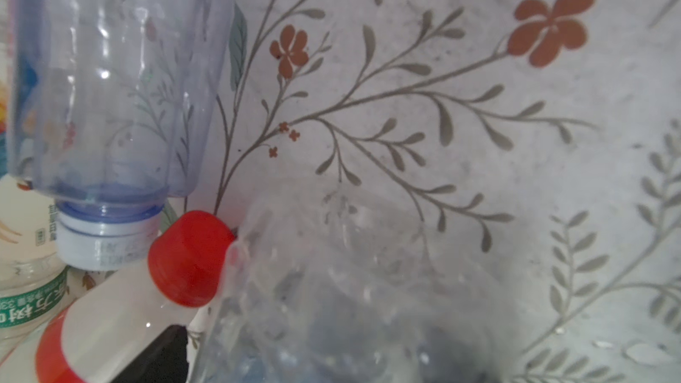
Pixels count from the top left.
Q1. What is the full left/right, up/down, forward/back move of the jaws toward the blue-labelled bottle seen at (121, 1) (mm)?
A1. 47 mm to the left, then 93 mm up, then 24 mm forward

